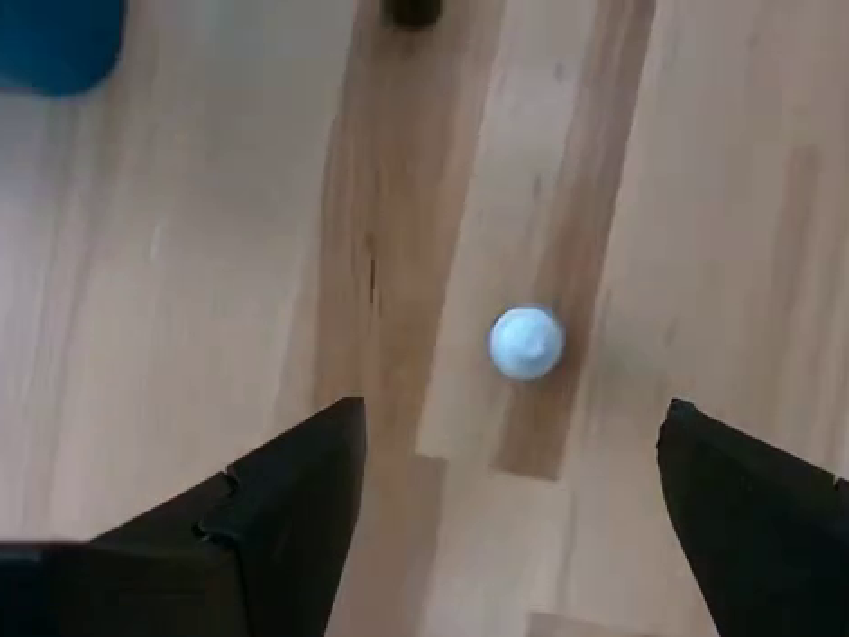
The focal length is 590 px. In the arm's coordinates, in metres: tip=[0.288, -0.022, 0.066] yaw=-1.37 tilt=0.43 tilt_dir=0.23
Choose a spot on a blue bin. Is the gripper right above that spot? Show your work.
Blue bin: pixel (29, 46)
Where the gripper would land: (507, 410)
Gap right in the picture ≈ -0.119 m
Gap up in the picture ≈ 0.094 m
Picture right, in the arm's axes = (cos(yaw), sin(yaw)) = (cos(-1.37), sin(-1.37)) = (0.199, -0.980)
Picture up, in the arm's axes = (-sin(yaw), cos(yaw)) = (0.980, 0.199)
Move = gap right * picture right + gap up * picture up = -0.119 * (0.199, -0.980) + 0.094 * (0.980, 0.199) = (0.068, 0.135) m
Target = tip + move = (0.288, -0.022) + (0.068, 0.135) = (0.356, 0.113) m
Length of the move = sqrt(0.068^2 + 0.135^2) = 0.151 m
Lined up (within 0.02 m)? 0.151 >= 0.02, so no
